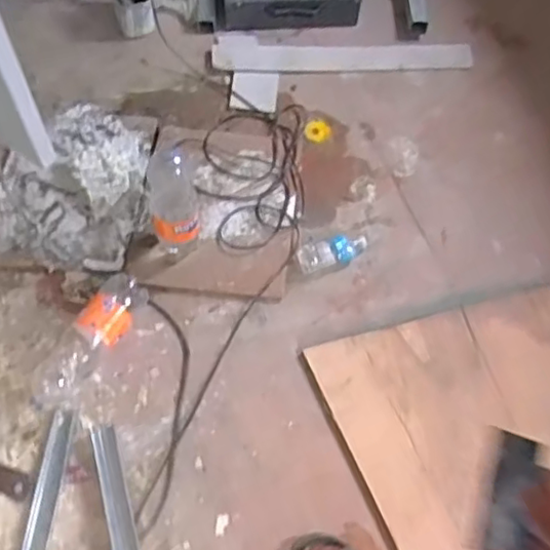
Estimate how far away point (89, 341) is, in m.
1.369
